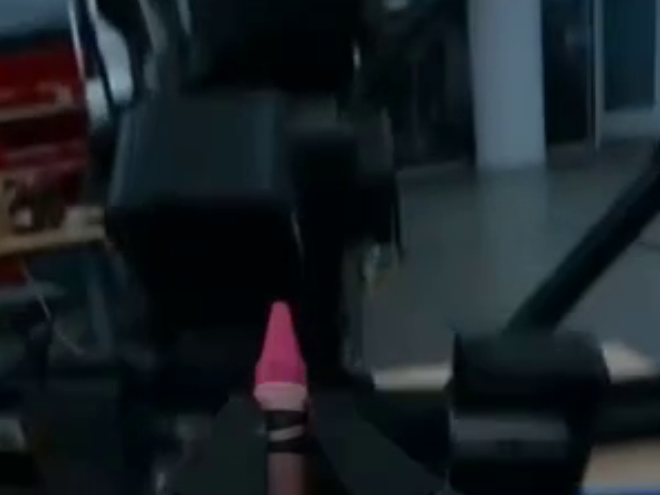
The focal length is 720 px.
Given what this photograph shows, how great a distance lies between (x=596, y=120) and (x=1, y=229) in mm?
4107

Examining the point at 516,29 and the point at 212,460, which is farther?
the point at 516,29

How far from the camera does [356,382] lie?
7.37 inches

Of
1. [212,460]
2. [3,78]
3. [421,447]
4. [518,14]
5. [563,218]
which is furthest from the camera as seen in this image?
[518,14]

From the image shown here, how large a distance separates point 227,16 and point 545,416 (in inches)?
5.49

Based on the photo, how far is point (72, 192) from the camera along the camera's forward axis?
2.775 m

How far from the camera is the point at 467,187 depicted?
16.912 feet

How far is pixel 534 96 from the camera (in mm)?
5108

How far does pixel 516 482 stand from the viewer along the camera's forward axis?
0.199m

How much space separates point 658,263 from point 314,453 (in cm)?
373.2

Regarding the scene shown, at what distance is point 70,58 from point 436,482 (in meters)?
3.697

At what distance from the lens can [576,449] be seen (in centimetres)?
19.2

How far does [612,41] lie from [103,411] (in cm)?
552.4

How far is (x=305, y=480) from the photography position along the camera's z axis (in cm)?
9.0

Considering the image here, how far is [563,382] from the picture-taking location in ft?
0.593

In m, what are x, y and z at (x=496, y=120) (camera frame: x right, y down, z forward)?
(1.070, -0.824, 5.082)

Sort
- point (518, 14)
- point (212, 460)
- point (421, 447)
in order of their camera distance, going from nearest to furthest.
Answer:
point (212, 460)
point (421, 447)
point (518, 14)

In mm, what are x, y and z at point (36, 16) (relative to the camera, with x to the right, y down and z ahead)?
(-1817, -1435, 4349)

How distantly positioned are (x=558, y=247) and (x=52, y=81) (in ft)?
8.474

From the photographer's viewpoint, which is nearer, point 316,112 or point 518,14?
point 316,112

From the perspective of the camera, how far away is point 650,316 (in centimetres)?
284.5

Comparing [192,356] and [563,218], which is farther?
[563,218]

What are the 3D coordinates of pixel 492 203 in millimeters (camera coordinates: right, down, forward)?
(968, -260, 4671)
